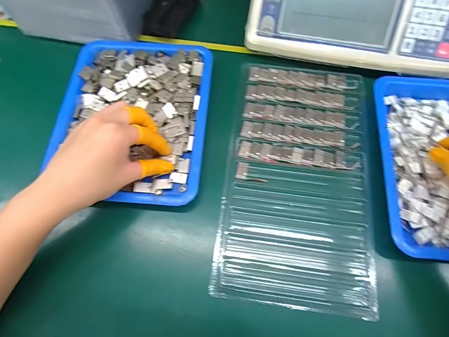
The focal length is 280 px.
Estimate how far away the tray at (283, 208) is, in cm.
32.0
